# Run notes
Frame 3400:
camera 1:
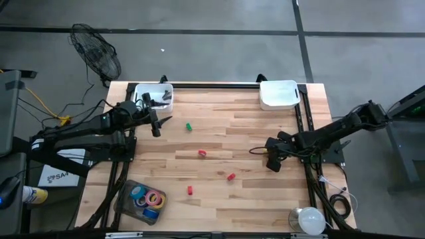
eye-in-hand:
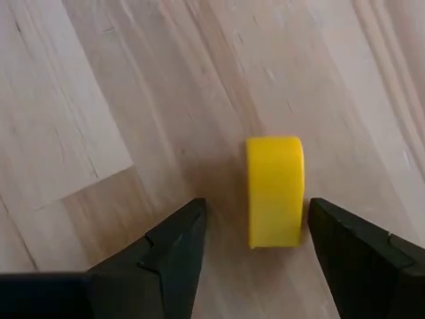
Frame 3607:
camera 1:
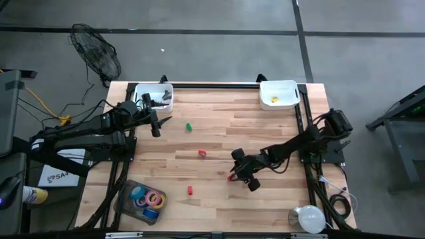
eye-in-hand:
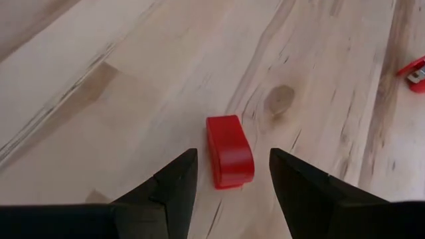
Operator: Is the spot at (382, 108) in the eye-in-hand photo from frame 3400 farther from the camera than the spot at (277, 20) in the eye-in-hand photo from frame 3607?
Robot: no
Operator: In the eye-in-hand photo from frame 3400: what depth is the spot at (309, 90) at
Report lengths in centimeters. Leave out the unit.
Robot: 10.8
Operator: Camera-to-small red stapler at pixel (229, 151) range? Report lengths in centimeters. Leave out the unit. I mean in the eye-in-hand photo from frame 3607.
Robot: 10.3
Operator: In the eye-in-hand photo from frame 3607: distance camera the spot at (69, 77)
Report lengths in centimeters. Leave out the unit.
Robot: 12.6
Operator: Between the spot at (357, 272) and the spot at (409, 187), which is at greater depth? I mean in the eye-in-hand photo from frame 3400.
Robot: spot at (409, 187)
